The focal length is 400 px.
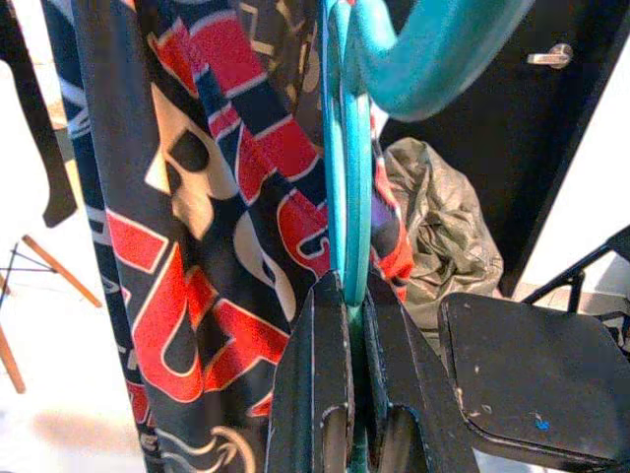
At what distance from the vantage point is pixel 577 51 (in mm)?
1026

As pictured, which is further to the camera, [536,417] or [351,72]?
[536,417]

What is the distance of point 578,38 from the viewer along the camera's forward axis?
1.014 metres

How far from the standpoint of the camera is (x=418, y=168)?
1111 millimetres

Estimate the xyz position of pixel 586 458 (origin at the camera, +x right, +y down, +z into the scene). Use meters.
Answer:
(0.425, 0.353, 0.606)

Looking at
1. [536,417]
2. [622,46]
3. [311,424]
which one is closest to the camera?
[311,424]

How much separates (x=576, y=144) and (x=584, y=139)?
2.2 cm

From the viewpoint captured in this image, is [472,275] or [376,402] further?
[472,275]

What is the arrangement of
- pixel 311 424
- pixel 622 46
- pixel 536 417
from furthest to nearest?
1. pixel 622 46
2. pixel 536 417
3. pixel 311 424

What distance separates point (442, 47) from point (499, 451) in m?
0.739

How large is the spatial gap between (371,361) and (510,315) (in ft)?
2.921

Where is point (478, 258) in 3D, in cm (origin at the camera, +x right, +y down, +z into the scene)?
(41.8, 7.3, 98.0)

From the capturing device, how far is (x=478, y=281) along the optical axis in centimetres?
98.9

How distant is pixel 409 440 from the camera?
2.53 inches

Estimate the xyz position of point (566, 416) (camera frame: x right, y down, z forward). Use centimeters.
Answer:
(42.7, 31.2, 65.4)

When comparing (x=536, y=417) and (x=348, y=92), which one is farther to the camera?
(x=536, y=417)

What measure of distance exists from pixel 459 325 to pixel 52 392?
39.46 inches

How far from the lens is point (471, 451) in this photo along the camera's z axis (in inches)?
2.38

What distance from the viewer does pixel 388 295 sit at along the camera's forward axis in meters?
0.084

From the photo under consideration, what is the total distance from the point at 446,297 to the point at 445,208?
0.908 feet

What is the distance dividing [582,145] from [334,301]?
1.251m

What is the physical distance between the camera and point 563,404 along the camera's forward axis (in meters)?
0.671

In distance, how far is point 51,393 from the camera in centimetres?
100.6
